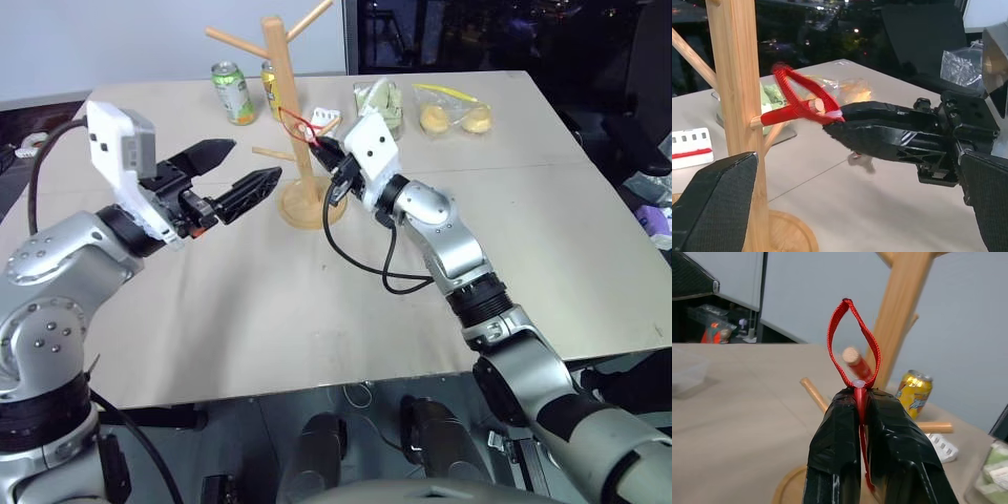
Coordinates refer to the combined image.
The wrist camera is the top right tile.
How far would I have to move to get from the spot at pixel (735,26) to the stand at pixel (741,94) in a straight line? About 45 mm
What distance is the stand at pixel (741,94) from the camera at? About 205 mm
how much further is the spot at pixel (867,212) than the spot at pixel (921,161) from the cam About 191 mm
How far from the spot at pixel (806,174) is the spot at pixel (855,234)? About 133 mm
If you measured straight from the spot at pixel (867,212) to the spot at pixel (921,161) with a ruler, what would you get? About 212 mm
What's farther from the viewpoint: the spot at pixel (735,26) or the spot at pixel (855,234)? The spot at pixel (855,234)
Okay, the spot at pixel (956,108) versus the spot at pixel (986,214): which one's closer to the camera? The spot at pixel (986,214)
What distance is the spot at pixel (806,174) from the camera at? About 436 mm
